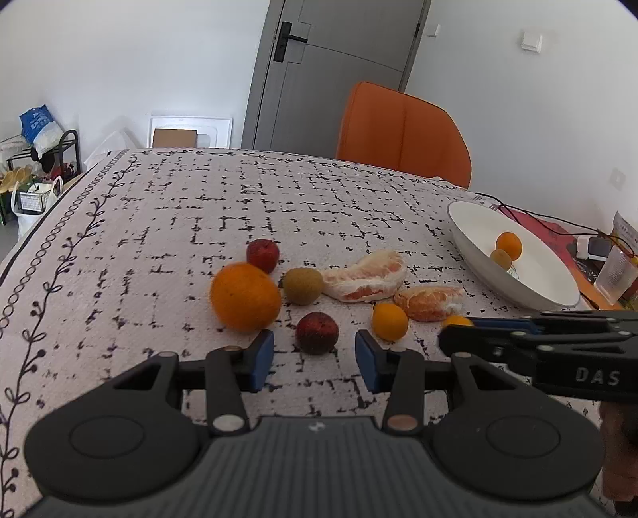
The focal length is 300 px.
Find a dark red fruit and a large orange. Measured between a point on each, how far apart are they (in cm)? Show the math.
Dark red fruit: at (317, 332), depth ~ 16.4 cm
Large orange: at (245, 297), depth ~ 15.5 cm
Offset across the image ~ 4.3 cm
Depth offset = 16.4 - 15.5 = 0.9 cm
Distance = sqrt(offset across the image**2 + depth offset**2) = sqrt(4.3**2 + 0.9**2) = 4.4 cm
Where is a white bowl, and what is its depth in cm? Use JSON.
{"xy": [479, 255], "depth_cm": 25.5}
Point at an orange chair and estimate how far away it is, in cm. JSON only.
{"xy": [403, 132], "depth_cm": 77.1}
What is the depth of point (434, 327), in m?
0.211
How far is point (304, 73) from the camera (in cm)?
134.9
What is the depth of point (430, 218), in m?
0.372
